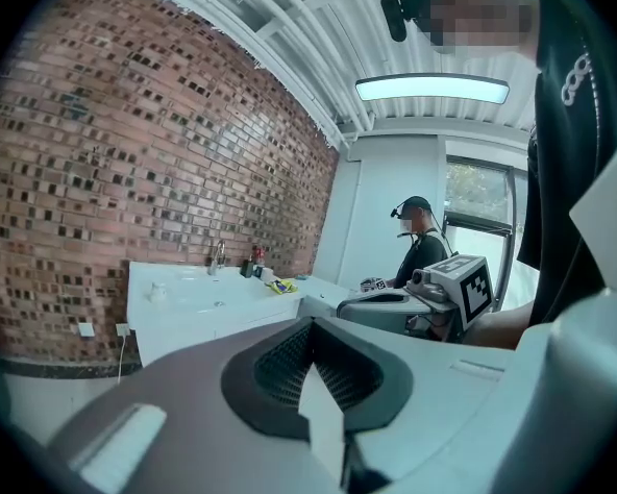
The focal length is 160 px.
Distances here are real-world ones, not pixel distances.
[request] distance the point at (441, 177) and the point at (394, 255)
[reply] 1.06 m
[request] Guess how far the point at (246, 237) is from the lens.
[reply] 1.22 m
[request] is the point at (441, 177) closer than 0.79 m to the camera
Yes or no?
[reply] No
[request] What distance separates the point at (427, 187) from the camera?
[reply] 1.44 m
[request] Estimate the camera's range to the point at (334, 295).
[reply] 1.33 m
